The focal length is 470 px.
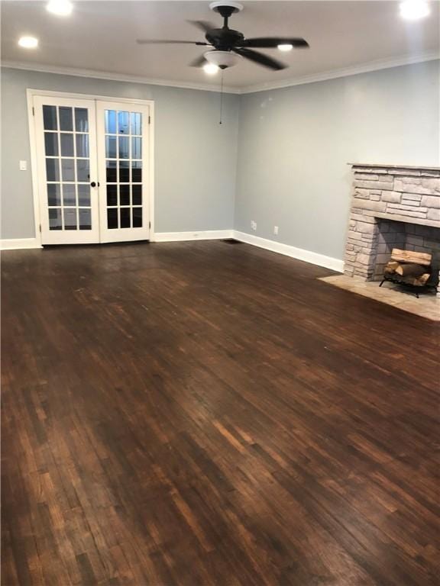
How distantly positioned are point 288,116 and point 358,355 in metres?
4.53

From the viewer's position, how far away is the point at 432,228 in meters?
5.41

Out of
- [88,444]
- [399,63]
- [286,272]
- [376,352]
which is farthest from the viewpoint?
[286,272]

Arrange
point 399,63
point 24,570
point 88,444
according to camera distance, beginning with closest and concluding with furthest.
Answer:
point 24,570 < point 88,444 < point 399,63

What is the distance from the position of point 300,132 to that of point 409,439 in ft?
17.2

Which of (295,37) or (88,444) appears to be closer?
(88,444)

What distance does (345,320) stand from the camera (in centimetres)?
445

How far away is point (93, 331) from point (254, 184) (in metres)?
4.79

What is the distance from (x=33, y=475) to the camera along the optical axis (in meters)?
2.18

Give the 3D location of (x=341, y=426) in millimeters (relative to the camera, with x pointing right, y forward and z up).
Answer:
(692, 2676, -766)

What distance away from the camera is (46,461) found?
2.28 m

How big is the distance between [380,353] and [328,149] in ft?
11.7

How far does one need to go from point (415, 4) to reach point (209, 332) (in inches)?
116

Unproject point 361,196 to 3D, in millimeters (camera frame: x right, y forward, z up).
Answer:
(1729, 5715, 1179)

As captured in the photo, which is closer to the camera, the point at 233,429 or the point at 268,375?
the point at 233,429

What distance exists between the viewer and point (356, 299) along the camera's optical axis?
5.12 meters

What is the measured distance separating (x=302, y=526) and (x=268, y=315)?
2.71 meters

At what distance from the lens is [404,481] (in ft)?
7.34

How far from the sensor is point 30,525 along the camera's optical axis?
1883 mm

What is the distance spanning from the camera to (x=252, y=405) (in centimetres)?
287

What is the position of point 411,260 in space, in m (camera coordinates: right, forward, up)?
(2.17, 5.32, 0.37)

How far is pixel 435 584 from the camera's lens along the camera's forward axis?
168cm

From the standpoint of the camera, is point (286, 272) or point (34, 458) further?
point (286, 272)
